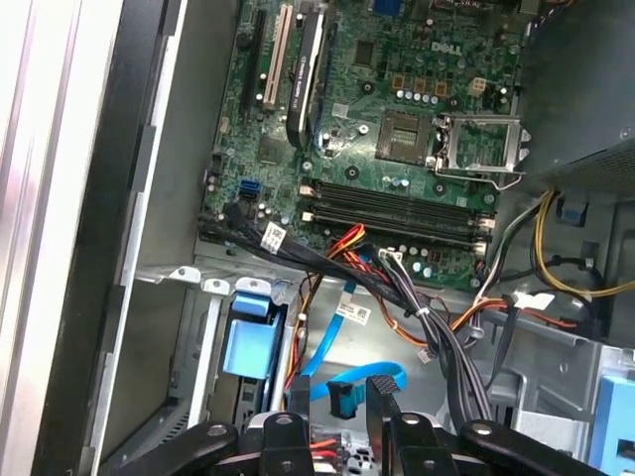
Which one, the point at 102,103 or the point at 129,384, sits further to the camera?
the point at 129,384

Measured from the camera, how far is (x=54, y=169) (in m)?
0.358

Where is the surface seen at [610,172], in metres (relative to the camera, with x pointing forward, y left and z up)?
(0.254, -0.193, 0.046)

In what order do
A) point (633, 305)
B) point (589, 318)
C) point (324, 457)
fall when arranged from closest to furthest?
point (324, 457), point (633, 305), point (589, 318)

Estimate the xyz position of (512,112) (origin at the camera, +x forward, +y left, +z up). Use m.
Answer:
(0.337, -0.170, 0.112)

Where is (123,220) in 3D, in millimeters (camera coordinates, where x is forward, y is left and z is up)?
(181, 88, 10)

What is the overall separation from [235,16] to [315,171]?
0.495 ft

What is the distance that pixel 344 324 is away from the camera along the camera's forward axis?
13.75 inches

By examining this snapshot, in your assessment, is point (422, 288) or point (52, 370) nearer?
point (52, 370)

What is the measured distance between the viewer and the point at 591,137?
0.234 m

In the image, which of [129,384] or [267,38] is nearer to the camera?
[129,384]

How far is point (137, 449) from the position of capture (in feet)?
0.807

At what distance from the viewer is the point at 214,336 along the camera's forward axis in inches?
7.75

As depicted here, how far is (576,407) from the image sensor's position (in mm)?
195

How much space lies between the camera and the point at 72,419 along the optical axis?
0.577 ft

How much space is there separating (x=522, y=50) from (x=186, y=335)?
1.268ft

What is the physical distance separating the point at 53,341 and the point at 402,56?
403mm

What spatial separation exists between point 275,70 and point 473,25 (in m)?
0.178

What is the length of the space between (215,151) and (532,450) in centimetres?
30.6

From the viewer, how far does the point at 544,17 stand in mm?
324

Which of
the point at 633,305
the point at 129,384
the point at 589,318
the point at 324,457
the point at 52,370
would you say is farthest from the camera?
the point at 589,318

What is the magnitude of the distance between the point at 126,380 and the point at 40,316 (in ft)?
0.559

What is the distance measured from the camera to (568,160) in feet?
0.835
